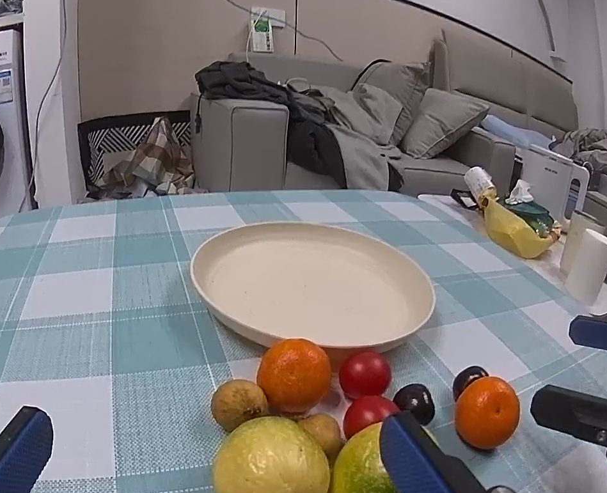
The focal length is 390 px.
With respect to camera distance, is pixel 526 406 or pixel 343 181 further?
pixel 343 181

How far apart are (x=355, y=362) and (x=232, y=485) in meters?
0.113

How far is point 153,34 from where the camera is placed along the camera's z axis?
152.5 cm

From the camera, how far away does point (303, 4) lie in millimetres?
1754

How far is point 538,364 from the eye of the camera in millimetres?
280

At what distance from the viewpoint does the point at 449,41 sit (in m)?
2.085

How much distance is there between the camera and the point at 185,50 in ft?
5.315

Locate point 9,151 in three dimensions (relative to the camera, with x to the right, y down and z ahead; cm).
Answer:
(-92.3, -35.0, 99.2)

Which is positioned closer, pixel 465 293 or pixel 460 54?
pixel 465 293

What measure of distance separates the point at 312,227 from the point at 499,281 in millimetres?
226

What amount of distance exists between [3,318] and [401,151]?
164.4cm

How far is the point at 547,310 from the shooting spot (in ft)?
1.209

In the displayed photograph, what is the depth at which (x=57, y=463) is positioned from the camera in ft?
0.473

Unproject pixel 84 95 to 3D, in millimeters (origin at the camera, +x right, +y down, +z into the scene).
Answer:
(-948, -729, 1504)

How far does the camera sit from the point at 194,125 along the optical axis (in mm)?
1596

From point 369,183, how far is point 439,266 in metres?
0.921

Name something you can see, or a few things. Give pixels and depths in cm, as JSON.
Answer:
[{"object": "yellow-green fruit", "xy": [271, 472], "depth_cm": 12.5}]

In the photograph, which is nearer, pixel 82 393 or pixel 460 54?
pixel 82 393
